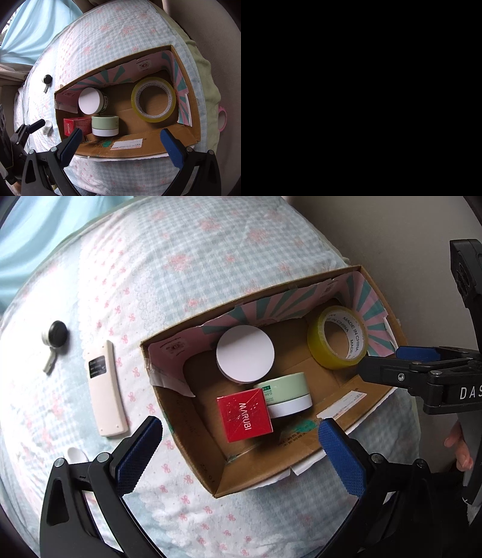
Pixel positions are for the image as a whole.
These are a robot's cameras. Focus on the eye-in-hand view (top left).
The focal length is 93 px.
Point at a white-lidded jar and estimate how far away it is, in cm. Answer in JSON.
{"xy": [90, 100], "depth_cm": 22.0}
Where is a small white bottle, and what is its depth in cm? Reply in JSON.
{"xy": [47, 127], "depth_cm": 34.7}
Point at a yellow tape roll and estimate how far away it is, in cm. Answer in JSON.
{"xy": [153, 99], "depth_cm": 21.8}
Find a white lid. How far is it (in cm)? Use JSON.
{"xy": [105, 132], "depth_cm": 19.6}
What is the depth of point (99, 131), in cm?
19.6
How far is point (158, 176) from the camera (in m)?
0.191
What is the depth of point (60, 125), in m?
0.219
